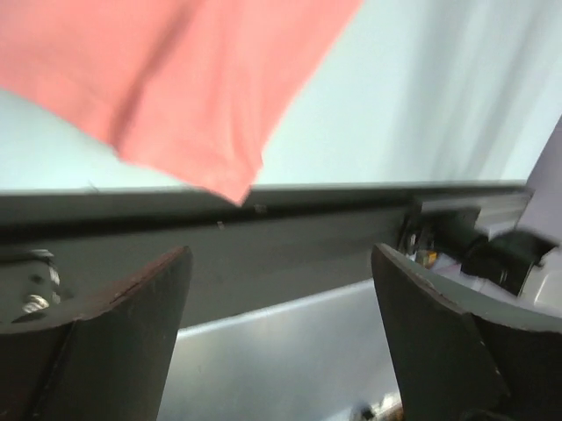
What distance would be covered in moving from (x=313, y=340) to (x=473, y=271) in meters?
0.249

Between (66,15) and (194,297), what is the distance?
24.5 centimetres

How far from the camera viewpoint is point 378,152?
1.259 ft

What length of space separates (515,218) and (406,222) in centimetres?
37.3

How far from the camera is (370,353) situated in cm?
61.8

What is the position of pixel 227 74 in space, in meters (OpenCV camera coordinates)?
(-0.042, -0.103, 0.254)

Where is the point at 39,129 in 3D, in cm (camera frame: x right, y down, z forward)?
(-15.2, -5.2, 21.1)

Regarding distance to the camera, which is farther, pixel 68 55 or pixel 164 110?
pixel 164 110

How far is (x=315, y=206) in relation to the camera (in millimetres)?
374

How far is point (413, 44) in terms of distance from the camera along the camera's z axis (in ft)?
1.097

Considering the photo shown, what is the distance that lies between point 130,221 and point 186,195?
48 millimetres

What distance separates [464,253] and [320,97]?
0.330m

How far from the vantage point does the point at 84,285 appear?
270 mm

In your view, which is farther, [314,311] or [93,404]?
[314,311]

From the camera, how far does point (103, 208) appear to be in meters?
0.254

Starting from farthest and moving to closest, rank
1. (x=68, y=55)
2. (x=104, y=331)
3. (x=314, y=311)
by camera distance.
1. (x=314, y=311)
2. (x=68, y=55)
3. (x=104, y=331)

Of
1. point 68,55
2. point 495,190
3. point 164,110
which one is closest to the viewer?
point 68,55

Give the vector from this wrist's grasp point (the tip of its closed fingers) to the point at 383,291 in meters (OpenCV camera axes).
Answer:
(0.041, 0.013, -0.014)

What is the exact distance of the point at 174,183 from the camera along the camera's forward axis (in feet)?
0.905

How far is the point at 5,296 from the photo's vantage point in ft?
0.789

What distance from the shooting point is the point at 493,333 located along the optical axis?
0.065m

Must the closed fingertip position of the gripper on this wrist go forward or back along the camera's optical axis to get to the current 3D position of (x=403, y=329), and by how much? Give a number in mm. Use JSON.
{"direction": "back", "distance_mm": 36}

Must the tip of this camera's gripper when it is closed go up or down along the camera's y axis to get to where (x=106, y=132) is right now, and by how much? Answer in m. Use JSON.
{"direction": "up", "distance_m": 0.072}

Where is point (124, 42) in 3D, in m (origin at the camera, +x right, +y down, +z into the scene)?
(-0.098, -0.105, 0.209)

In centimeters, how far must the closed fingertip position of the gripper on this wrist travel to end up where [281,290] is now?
26.3

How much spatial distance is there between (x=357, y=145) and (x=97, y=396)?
32.9cm

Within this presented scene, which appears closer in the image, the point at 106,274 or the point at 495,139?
the point at 106,274
